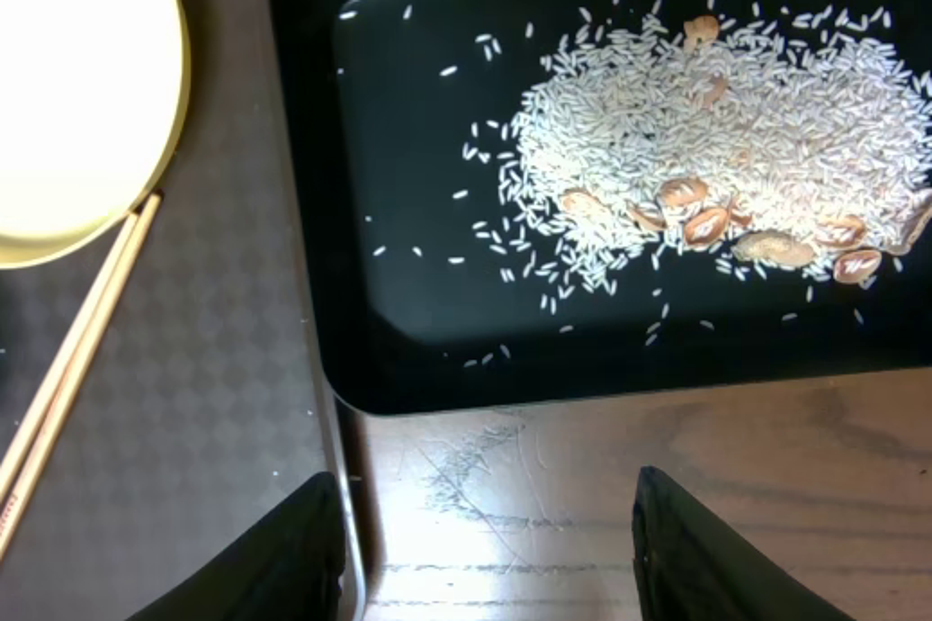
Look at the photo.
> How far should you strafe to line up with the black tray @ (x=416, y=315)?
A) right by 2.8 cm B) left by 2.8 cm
B
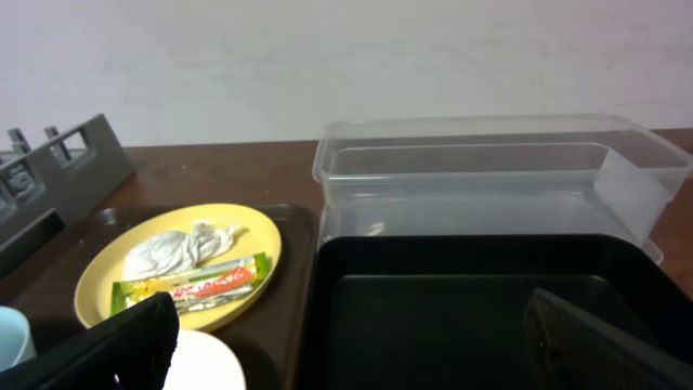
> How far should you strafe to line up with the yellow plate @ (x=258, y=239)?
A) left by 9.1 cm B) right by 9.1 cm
A
